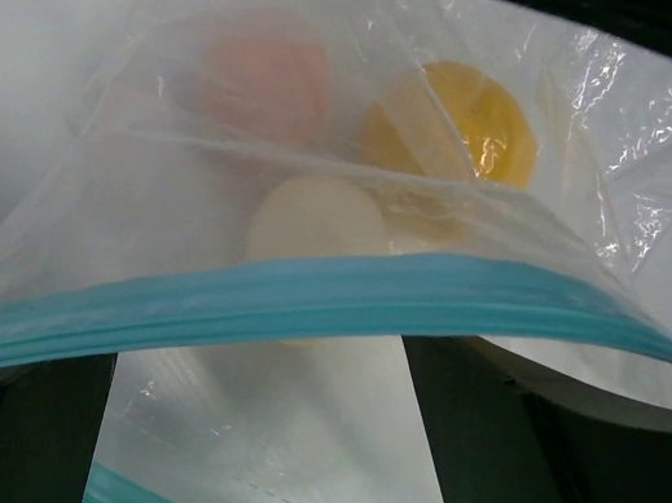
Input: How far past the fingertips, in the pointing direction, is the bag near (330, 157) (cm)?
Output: 7.7
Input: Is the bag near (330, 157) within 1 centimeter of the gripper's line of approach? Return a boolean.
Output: False
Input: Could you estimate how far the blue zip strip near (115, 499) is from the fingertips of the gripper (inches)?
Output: 3.2
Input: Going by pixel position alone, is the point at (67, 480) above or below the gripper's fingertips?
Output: Below
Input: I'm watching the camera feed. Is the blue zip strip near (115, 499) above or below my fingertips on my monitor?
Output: Below
